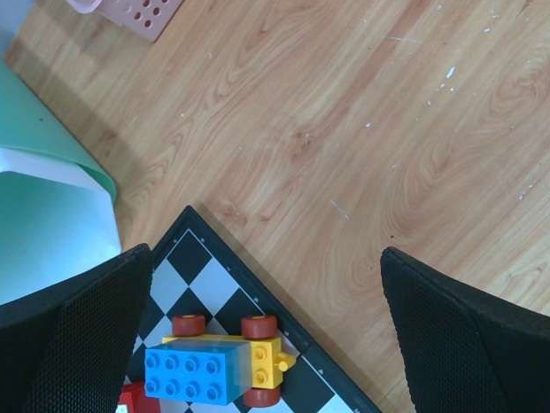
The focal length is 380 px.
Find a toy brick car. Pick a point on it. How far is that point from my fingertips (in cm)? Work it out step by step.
Where the fingertips would meet: at (265, 252), depth ≈ 14.9 cm
Toy brick car: at (206, 369), depth ≈ 24.1 cm
Ahead = object depth - fingertip depth = 24.1 - 14.9 = 9.2 cm
Right of the fingertips ≈ -3.8 cm
Down from the fingertips ≈ 8.6 cm
Total distance = √(ahead² + right² + down²) = √(9.2² + (-3.8)² + 8.6²) = 13.2 cm
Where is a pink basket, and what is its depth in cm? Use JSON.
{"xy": [139, 7], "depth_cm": 36.3}
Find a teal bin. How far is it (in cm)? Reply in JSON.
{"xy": [1, 226], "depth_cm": 44.0}
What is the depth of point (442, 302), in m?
0.096
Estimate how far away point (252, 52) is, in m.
0.356
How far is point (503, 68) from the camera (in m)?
0.271
